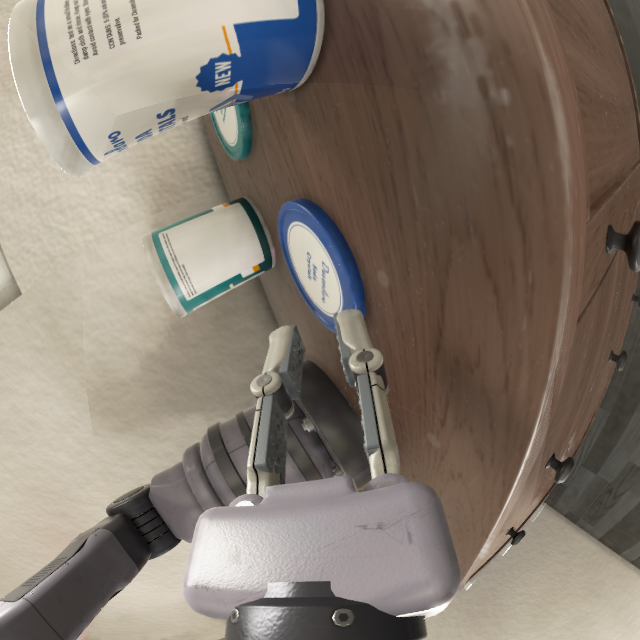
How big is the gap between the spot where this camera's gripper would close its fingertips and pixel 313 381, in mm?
241

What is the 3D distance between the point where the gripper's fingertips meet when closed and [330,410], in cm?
22.4

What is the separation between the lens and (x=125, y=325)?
1.254 ft

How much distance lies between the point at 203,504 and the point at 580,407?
47.0cm

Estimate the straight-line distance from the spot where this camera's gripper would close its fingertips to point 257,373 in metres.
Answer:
0.406

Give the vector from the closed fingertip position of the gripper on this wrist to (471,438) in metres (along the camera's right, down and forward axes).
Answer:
(0.087, 0.054, 0.020)

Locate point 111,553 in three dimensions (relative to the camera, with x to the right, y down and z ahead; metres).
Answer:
(-0.234, 0.262, 0.207)

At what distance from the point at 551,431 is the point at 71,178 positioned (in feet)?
1.983

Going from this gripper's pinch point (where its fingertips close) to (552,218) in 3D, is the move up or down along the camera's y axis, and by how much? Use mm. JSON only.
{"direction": "up", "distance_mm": 42}

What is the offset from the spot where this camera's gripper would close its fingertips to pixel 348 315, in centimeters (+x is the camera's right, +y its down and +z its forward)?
(1.3, -1.6, 0.1)

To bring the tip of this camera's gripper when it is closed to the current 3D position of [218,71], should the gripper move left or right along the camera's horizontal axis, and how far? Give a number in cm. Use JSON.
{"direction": "left", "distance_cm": 4.1}

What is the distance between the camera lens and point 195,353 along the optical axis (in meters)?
0.449

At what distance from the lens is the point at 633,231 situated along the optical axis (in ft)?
0.351

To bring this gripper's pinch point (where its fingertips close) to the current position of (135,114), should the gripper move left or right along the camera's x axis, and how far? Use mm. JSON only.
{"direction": "left", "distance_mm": 73}

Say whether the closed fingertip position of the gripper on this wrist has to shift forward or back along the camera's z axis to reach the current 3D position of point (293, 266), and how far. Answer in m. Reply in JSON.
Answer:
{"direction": "forward", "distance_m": 0.133}

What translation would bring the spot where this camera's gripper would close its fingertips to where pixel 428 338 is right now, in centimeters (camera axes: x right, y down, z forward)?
(5.6, -0.4, 2.0)

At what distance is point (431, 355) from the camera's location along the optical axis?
153 mm

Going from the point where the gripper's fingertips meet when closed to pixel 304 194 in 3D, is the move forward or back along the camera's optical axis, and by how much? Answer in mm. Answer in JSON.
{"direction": "forward", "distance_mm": 65}

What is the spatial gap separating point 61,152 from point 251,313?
0.404 m

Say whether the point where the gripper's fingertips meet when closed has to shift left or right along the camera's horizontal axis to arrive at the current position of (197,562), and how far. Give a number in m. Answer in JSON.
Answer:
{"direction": "left", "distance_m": 0.024}
